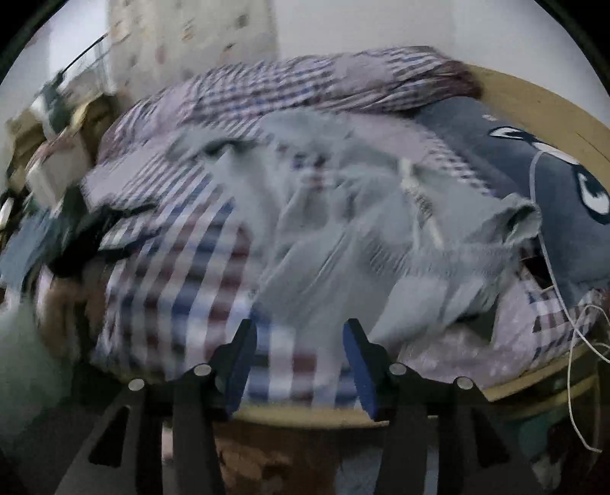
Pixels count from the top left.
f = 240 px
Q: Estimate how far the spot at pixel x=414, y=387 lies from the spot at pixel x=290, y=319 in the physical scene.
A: Straight line: 19.7 cm.
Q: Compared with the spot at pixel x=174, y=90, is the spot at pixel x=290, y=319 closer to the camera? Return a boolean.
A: true
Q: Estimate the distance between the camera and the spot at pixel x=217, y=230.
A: Maybe 34.4 cm.
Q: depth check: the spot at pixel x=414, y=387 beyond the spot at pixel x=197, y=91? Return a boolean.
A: false
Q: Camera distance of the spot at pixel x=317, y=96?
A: Close to 76.4 cm.
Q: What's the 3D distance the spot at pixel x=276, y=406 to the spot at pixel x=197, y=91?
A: Approximately 113.5 cm.
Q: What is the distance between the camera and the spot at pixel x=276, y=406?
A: Estimated at 22.3 cm.
